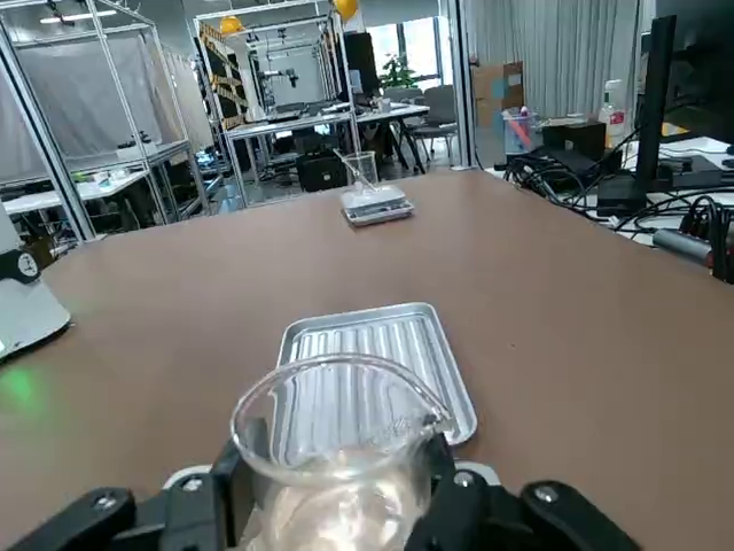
Find the distance between point (676,321) and the camera.
499 millimeters.
Find the distance between point (352,481) and the camera.
129 millimeters.
Find the distance between point (608,282) and the camera.
599 millimeters.
Find the distance between point (280,279) and the camera.
788 millimeters.
Find the distance between point (656,123) and the camera.
950 millimeters.
Find the distance between point (703,452) and the camera.
341 millimeters.
What's the range from the camera to point (406,183)?
1322 millimeters.
Distance of point (280,279) relative to point (608,282)?
517 millimeters.
